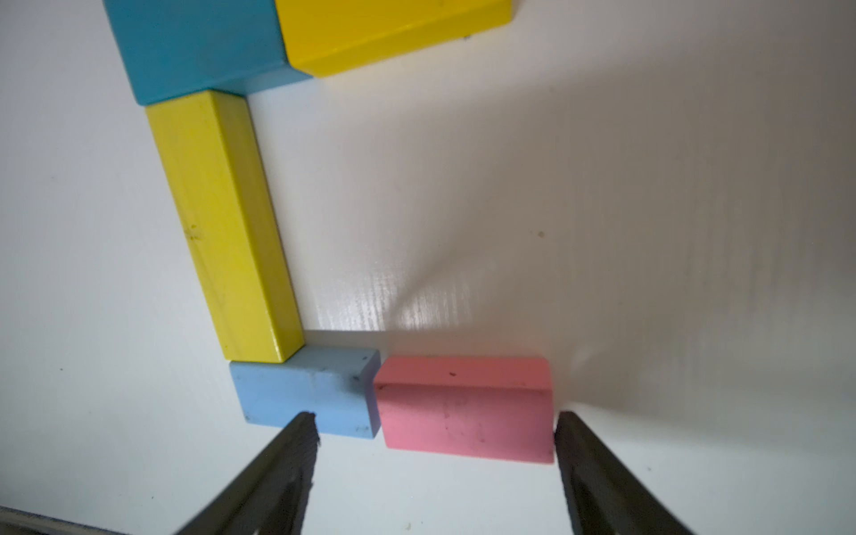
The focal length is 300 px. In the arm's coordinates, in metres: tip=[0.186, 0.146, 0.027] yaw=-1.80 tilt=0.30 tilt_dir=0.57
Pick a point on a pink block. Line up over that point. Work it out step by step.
Pink block: pixel (459, 405)
Where the gripper would land: (437, 416)
Offset right in the picture ≈ 0.007 m
Offset up in the picture ≈ 0.006 m
Picture right, in the arm's axes = (cos(yaw), sin(yaw)) = (cos(-1.80), sin(-1.80)) = (-0.227, -0.974)
Picture up, in the arm's axes = (-sin(yaw), cos(yaw)) = (0.974, -0.227)
Move = offset right * picture right + offset up * picture up = 0.007 * (-0.227, -0.974) + 0.006 * (0.974, -0.227) = (0.004, -0.008) m
New position = tip + move = (0.186, 0.146) + (0.004, -0.008) = (0.190, 0.138) m
Length of the move = sqrt(0.004^2 + (-0.008)^2) = 0.009 m
Lined up to begin with (within 0.02 m)? 0.009 < 0.02, so yes
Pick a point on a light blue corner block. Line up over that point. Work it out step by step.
Light blue corner block: pixel (322, 381)
Where the gripper would land: (437, 416)
Offset right in the picture ≈ -0.044 m
Offset up in the picture ≈ 0.005 m
Picture right, in the arm's axes = (cos(yaw), sin(yaw)) = (cos(-1.80), sin(-1.80)) = (-0.227, -0.974)
Picture up, in the arm's axes = (-sin(yaw), cos(yaw)) = (0.974, -0.227)
Move = offset right * picture right + offset up * picture up = -0.044 * (-0.227, -0.974) + 0.005 * (0.974, -0.227) = (0.015, 0.042) m
New position = tip + move = (0.186, 0.146) + (0.015, 0.042) = (0.201, 0.188) m
Length of the move = sqrt(0.015^2 + 0.042^2) = 0.045 m
Lined up to begin with (within 0.02 m)? 0.045 >= 0.02, so no
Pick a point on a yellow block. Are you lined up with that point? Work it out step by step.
Yellow block: pixel (200, 123)
Where the gripper would land: (437, 416)
Offset right in the picture ≈ -0.078 m
Offset up in the picture ≈ 0.090 m
Picture right, in the arm's axes = (cos(yaw), sin(yaw)) = (cos(-1.80), sin(-1.80)) = (-0.227, -0.974)
Picture up, in the arm's axes = (-sin(yaw), cos(yaw)) = (0.974, -0.227)
Move = offset right * picture right + offset up * picture up = -0.078 * (-0.227, -0.974) + 0.090 * (0.974, -0.227) = (0.105, 0.056) m
New position = tip + move = (0.186, 0.146) + (0.105, 0.056) = (0.291, 0.202) m
Length of the move = sqrt(0.105^2 + 0.056^2) = 0.119 m
Lined up (within 0.02 m)? 0.119 >= 0.02, so no
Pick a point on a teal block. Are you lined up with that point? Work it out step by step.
Teal block: pixel (191, 45)
Where the gripper would land: (437, 416)
Offset right in the picture ≈ -0.076 m
Offset up in the picture ≈ 0.110 m
Picture right, in the arm's axes = (cos(yaw), sin(yaw)) = (cos(-1.80), sin(-1.80)) = (-0.227, -0.974)
Picture up, in the arm's axes = (-sin(yaw), cos(yaw)) = (0.974, -0.227)
Move = offset right * picture right + offset up * picture up = -0.076 * (-0.227, -0.974) + 0.110 * (0.974, -0.227) = (0.124, 0.049) m
New position = tip + move = (0.186, 0.146) + (0.124, 0.049) = (0.310, 0.195) m
Length of the move = sqrt(0.124^2 + 0.049^2) = 0.133 m
Lined up (within 0.02 m)? 0.133 >= 0.02, so no
